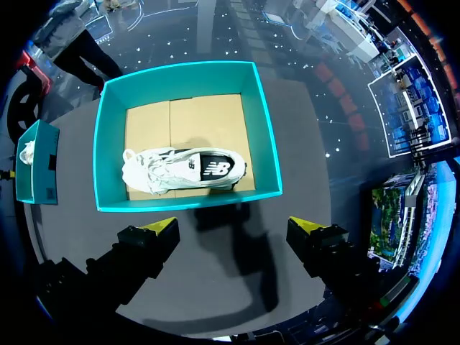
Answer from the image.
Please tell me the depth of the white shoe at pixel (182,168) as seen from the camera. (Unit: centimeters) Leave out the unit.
28.2
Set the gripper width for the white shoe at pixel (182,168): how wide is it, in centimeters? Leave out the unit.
7.7
